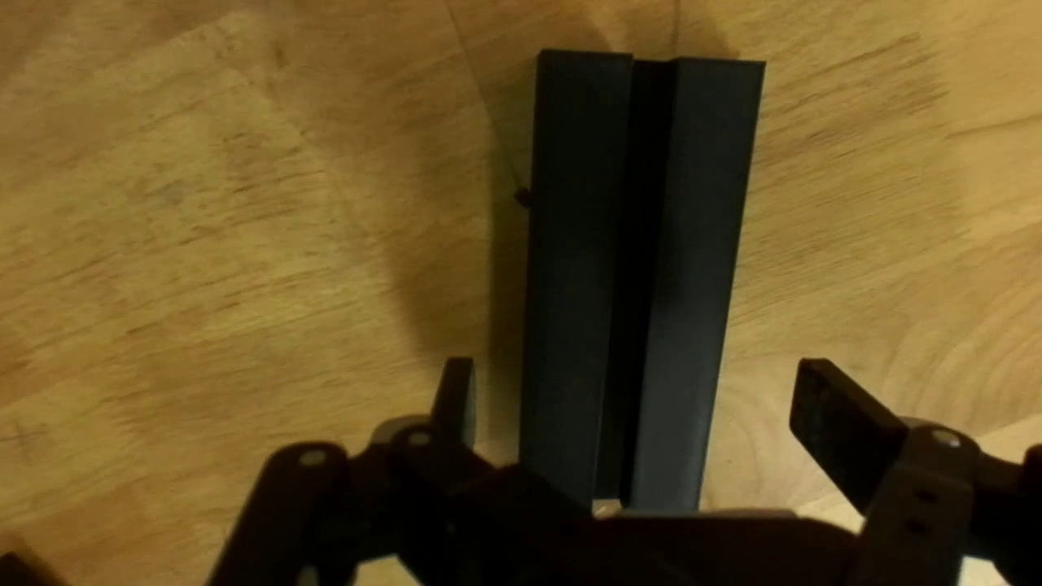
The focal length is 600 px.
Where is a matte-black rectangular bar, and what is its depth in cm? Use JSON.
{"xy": [718, 84], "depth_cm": 16.3}
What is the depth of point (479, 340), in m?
0.20
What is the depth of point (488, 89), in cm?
17.9
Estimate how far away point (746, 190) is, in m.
0.17
